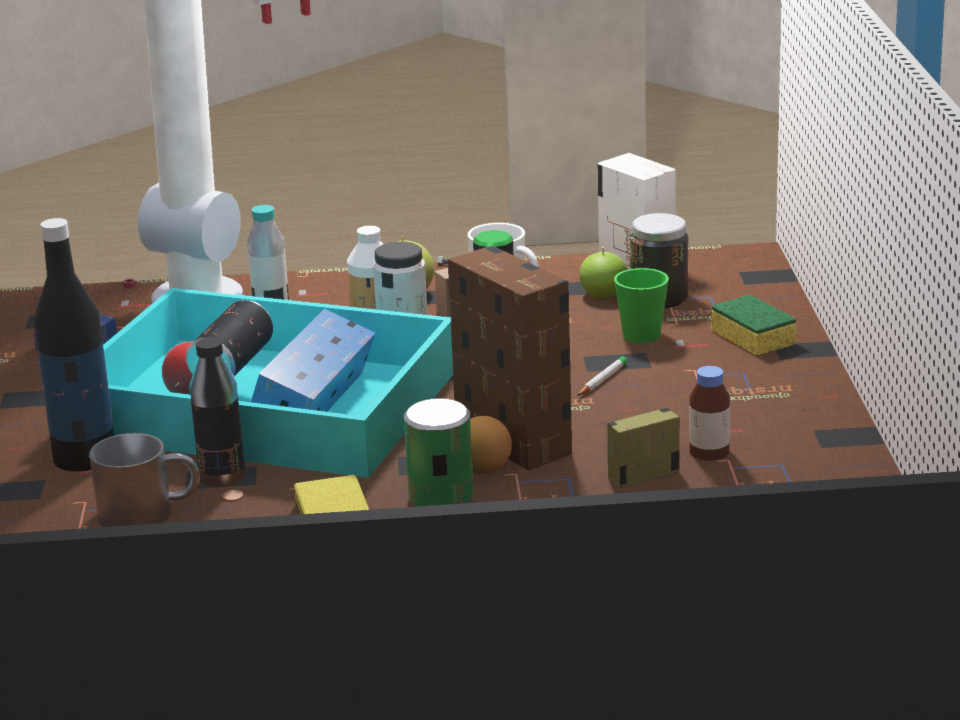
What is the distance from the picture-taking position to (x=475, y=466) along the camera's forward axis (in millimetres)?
2400

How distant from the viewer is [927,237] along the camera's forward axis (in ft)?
7.251

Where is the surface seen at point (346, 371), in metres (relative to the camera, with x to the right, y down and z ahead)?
(-0.166, 0.014, 2.586)

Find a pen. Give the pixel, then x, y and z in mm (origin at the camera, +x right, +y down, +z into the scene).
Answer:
(603, 375), at (156, 20, 2634)

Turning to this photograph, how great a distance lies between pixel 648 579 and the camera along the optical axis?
1.999 m

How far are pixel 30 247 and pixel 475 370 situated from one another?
2.957m

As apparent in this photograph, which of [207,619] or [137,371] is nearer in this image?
[207,619]

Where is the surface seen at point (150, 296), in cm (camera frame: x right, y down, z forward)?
(-46.6, -9.0, 294.7)

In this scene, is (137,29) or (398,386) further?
(137,29)

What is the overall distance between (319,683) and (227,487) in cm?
45.1

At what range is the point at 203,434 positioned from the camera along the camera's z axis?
2397mm

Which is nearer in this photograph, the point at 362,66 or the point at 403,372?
the point at 403,372

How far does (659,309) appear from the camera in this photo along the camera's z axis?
8.937ft

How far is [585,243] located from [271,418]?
106.27 inches

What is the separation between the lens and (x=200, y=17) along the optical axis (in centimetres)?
271.2

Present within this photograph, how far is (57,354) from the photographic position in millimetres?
2407

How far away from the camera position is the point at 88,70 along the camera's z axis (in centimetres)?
581.6

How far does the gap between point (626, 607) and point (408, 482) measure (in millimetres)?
424

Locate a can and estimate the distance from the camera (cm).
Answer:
(237, 335), 255.0 cm
